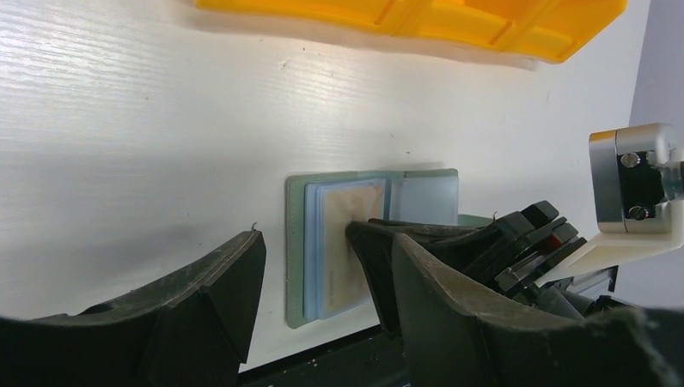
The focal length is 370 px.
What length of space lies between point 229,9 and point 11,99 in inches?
3.88

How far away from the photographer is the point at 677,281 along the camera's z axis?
1.985ft

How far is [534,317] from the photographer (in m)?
0.067

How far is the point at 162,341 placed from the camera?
6.6 cm

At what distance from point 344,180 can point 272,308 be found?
99 millimetres

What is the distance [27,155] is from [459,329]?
0.603 ft

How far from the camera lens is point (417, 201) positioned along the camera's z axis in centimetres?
30.6

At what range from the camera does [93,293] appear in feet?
0.585

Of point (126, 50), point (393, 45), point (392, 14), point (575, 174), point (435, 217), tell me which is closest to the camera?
point (126, 50)

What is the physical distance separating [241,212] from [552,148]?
1.317 ft

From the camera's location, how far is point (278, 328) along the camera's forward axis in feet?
0.819

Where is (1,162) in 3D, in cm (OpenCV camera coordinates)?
(-14.1, -1.3, 15.1)

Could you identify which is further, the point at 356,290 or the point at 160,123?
the point at 356,290

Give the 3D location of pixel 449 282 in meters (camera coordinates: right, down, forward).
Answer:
(0.027, 0.022, 0.092)

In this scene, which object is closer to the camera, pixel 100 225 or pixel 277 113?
pixel 100 225

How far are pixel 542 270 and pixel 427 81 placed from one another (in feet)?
0.625

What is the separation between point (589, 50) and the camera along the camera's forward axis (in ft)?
1.580

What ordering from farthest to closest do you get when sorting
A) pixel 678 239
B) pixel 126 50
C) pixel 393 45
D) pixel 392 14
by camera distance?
pixel 393 45 > pixel 392 14 > pixel 126 50 > pixel 678 239

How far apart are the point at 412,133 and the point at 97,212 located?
0.726ft

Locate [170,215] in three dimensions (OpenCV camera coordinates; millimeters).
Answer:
(-91, 12, 196)

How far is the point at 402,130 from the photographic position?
0.294m

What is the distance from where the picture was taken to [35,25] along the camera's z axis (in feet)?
0.497
